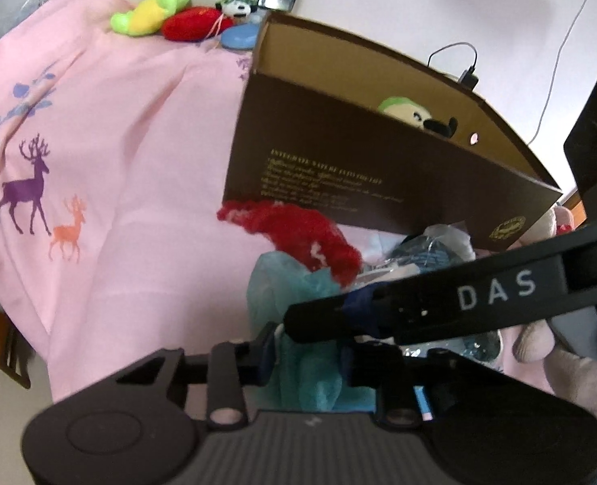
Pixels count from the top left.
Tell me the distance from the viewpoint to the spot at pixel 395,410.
The camera is 0.058 m from the spot at pixel 395,410.
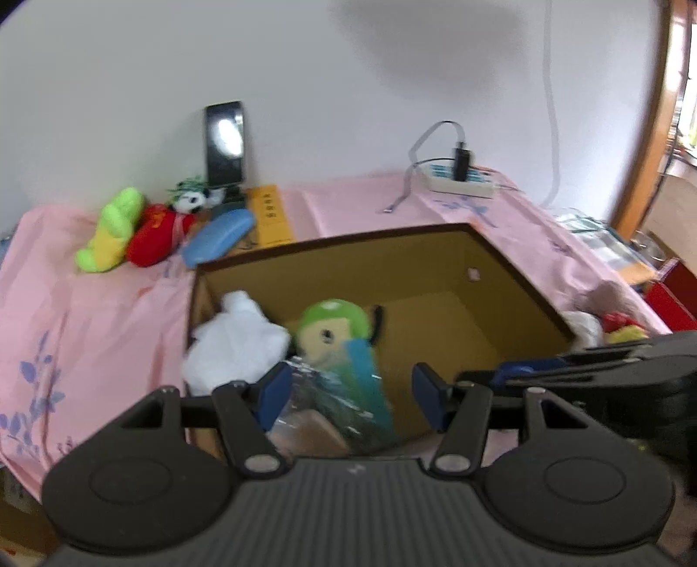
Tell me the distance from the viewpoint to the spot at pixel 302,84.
The camera is 0.529 m from the spot at pixel 302,84.
